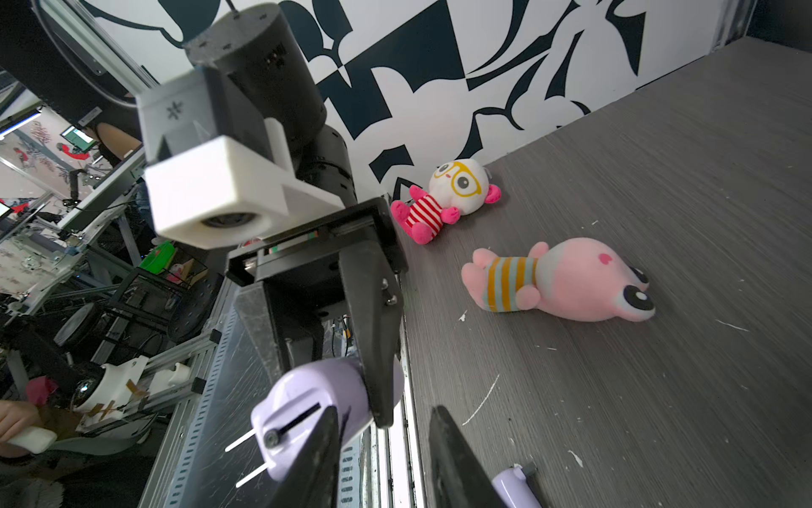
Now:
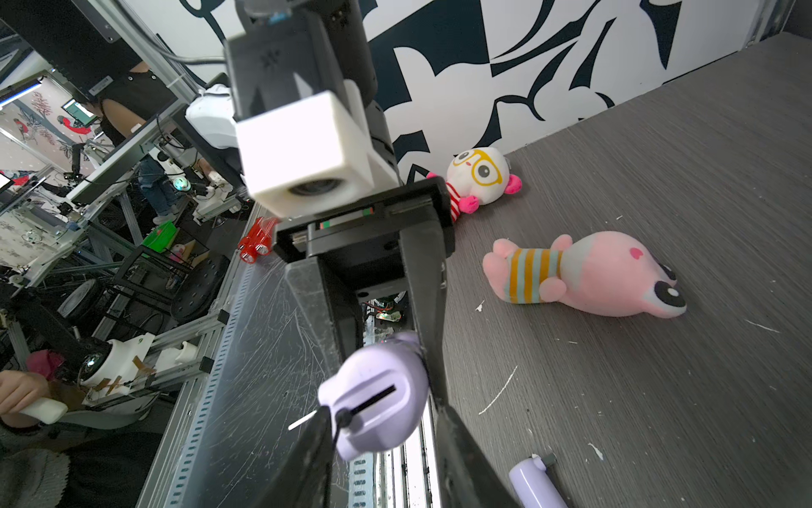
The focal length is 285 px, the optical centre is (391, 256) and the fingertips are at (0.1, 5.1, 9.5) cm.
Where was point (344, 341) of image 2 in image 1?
[293, 361]
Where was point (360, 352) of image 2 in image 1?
[291, 372]
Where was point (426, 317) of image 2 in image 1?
[364, 334]
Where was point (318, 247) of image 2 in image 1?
[265, 271]
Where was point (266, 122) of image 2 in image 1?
[171, 166]
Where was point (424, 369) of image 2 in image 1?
[362, 385]
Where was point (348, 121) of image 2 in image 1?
[253, 159]
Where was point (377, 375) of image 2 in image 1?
[302, 394]
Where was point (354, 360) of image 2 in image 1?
[284, 380]
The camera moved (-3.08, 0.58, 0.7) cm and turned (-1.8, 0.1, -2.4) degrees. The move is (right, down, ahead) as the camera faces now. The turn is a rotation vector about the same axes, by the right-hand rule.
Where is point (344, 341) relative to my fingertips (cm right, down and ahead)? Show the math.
In image 1: (293, 361)
Lens distortion: small
Without the rotation = (293, 361) rotated by (1.8, -0.1, 2.4) degrees = (289, 347)
Disparity in x = 289 - 344 = -55 px
Pixels from centre = 289 - 391 = -102 px
Depth = (focal length * move right - pixels from centre * move ahead) / disparity = (285 * (-3.08) - (-102) * 0.7) / (-55) = (-877.8 - (-71.4)) / (-55) = -806.4 / (-55) = 14.7 cm
Right of the camera ≈ -2.4 cm
Down from the camera ≈ 4.1 cm
Offset = (right, down, depth) - fingertips = (-2.4, 4.1, 14.7) - (0.1, 5.1, 9.5) = (-2.5, -1.0, 5.2) cm
Between the fingers? no
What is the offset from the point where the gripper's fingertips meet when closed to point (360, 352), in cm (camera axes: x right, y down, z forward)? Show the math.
In image 1: (291, 372)
Lens distortion: small
Without the rotation = (291, 372) rotated by (1.8, -0.1, 2.4) degrees = (287, 358)
Disparity in x = 287 - 360 = -73 px
Pixels from centre = 287 - 391 = -104 px
Depth = (focal length * move right - pixels from centre * move ahead) / disparity = (285 * (-3.08) - (-104) * 0.7) / (-73) = (-877.8 - (-72.8)) / (-73) = -805 / (-73) = 11.0 cm
Right of the camera ≈ -1.2 cm
Down from the camera ≈ 3.5 cm
Offset = (right, down, depth) - fingertips = (-1.2, 3.5, 11.0) - (0.1, 5.1, 9.5) = (-1.3, -1.6, 1.5) cm
Between the fingers? no
